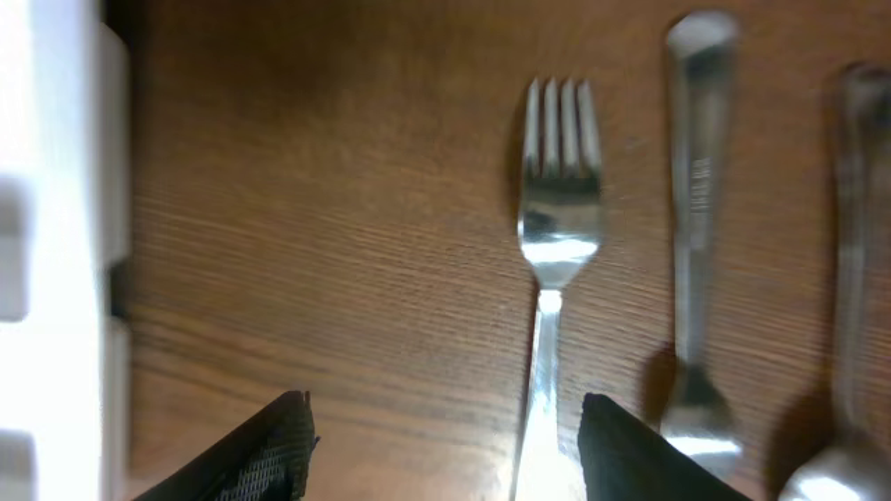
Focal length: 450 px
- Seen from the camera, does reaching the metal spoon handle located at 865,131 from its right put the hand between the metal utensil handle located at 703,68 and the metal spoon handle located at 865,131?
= no
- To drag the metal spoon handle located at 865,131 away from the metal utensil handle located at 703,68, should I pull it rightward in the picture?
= yes
